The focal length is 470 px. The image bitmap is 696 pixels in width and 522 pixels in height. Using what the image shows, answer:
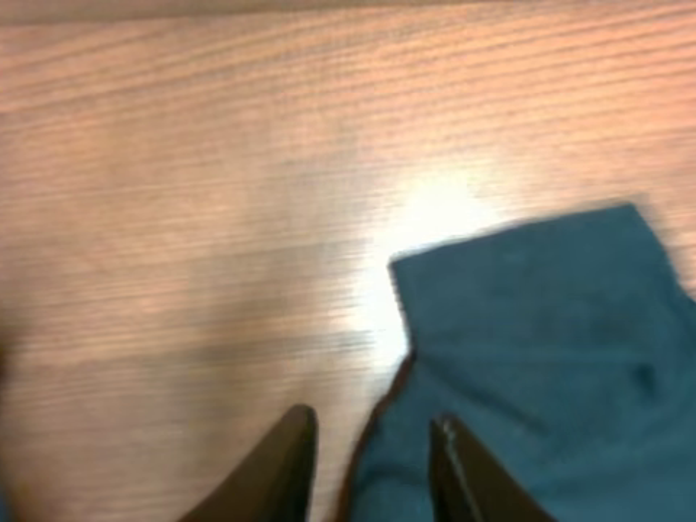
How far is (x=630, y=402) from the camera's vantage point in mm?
221

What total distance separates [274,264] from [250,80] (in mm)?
93

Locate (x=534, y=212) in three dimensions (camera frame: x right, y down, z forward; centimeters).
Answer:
(9.4, -2.4, 23.2)

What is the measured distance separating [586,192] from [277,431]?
21.3cm

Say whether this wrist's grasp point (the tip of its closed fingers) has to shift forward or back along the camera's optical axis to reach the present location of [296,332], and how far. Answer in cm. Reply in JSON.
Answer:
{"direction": "forward", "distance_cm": 12.8}

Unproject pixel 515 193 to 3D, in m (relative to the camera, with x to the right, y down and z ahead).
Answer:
(0.084, -0.034, 0.233)

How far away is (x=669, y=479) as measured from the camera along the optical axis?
0.217 m

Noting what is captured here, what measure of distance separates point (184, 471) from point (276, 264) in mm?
102

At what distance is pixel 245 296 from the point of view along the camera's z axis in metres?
0.225

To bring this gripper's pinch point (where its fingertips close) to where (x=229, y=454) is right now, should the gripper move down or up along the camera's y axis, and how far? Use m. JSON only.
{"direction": "down", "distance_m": 0.054}

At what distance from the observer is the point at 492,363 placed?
0.730ft

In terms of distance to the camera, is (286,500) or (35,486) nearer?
(286,500)

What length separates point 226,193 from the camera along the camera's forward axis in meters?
0.231

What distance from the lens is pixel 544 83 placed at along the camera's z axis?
23.9cm

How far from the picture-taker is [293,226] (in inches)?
9.03

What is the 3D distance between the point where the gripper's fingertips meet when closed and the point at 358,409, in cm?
13.0

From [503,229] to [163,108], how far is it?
0.178 meters

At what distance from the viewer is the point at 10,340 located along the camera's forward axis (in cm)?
22.2

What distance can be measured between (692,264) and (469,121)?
0.447ft

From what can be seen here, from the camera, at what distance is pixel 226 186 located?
0.231 metres

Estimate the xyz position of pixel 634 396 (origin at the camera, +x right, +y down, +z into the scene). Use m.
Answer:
(0.140, 0.066, 0.221)

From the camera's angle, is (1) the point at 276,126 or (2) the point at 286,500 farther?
(1) the point at 276,126

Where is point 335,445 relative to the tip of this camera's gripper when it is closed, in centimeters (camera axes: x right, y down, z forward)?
(-1.0, 5.2, 12.3)

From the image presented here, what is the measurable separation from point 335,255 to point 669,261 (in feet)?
0.555
